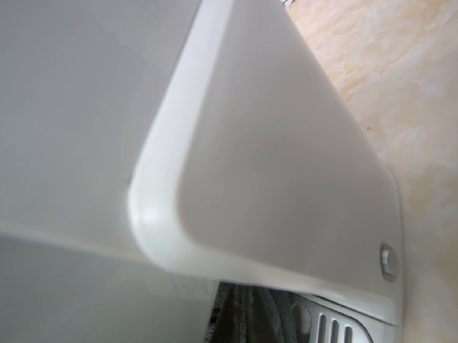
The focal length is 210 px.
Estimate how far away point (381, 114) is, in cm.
20.3
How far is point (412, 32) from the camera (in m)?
0.212
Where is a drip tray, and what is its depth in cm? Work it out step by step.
Pixel: (335, 342)
Opposite edges: (296, 330), (365, 330)
Apparent size = 365 - 296 = 69 px
Actual size ≈ 4.9 cm
Distance = focal length × actual size / apparent size = 210 × 4.9 / 69 = 14.9 cm
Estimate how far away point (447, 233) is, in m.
0.143
